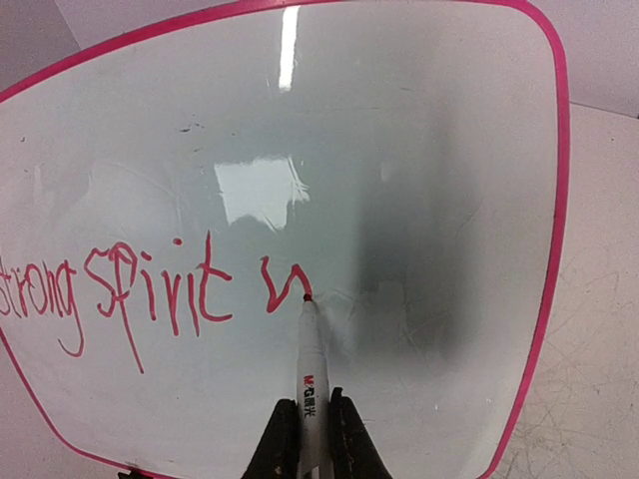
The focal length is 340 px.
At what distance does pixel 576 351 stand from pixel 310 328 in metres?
0.256

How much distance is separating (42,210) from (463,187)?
20.8 cm

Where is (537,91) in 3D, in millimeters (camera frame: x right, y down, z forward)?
(88, -58, 107)

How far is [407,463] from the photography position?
0.568 ft

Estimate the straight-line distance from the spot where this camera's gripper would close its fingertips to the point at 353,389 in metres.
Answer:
0.068

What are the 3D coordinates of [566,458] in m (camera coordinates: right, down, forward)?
(0.204, 0.176, 0.184)

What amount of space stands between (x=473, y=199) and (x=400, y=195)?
3.0cm

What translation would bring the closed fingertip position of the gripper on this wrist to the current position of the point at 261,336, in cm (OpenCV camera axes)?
(-2.6, -0.7, 5.8)

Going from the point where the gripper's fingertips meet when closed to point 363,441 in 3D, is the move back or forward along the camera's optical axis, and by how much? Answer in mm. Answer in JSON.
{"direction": "back", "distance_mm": 26}

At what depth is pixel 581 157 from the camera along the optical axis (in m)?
0.348

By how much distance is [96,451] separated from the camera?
0.693 ft

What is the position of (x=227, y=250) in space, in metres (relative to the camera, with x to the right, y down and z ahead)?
(-0.036, 0.005, 0.141)

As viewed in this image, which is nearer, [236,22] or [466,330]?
[236,22]

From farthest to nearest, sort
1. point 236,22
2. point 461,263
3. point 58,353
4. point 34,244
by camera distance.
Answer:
point 58,353, point 34,244, point 461,263, point 236,22

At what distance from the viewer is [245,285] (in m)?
0.145

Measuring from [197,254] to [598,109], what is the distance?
616mm

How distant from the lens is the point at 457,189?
123 millimetres

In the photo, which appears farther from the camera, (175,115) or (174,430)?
(174,430)

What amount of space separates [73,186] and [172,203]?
60 millimetres

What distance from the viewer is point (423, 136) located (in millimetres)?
119

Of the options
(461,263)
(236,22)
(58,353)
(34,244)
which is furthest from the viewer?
(58,353)

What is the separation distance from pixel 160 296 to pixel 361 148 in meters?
0.114

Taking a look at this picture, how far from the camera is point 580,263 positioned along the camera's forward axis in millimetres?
274

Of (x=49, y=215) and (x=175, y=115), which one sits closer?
(x=175, y=115)

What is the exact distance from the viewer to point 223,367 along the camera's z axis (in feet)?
0.528

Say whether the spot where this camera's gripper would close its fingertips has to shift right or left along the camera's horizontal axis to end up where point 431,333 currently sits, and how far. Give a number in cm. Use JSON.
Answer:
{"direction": "right", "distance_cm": 5.1}

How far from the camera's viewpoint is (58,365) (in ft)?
0.602
